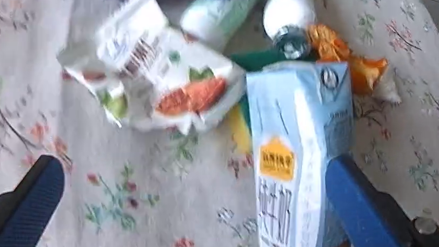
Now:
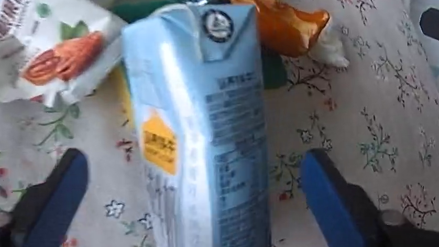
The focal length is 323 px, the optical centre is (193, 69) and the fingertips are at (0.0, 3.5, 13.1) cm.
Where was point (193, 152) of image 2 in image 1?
[310, 162]
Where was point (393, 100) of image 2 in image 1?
[435, 130]
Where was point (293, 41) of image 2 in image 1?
[361, 84]
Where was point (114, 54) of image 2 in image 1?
[236, 94]
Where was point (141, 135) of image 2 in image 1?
[258, 155]
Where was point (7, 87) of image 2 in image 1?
[144, 118]
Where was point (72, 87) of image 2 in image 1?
[203, 119]
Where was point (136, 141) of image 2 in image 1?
[250, 161]
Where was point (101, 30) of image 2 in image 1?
[225, 75]
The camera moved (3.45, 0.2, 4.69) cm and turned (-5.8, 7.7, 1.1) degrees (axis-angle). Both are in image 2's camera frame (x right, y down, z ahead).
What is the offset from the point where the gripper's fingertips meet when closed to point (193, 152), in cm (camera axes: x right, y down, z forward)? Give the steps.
In image 1: (310, 162)
Lens distortion: too large to triangulate
Depth ≈ 9.4 cm
Right of the camera = (x - centre x) × depth / focal length = (193 - 193) × 9.4 / 323 = 0.0 cm
Down from the camera = (y - centre y) × depth / focal length = (152 - 69) × 9.4 / 323 = 2.4 cm
From the fingertips = (right, down, depth) - fingertips = (0.0, 2.4, 9.4) - (0.0, 3.5, 13.1) = (0.0, -1.1, -3.7) cm
Between the fingers? no
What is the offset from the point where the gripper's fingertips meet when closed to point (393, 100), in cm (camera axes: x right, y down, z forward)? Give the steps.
In image 1: (435, 130)
Lens distortion: too large to triangulate
Depth ≈ 23.4 cm
Right of the camera ≈ 16.9 cm
Down from the camera ≈ 2.6 cm
From the fingertips = (right, down, depth) - fingertips = (16.9, 2.6, 23.4) - (0.0, 3.5, 13.1) = (16.9, -0.9, 10.3) cm
Between the fingers? no
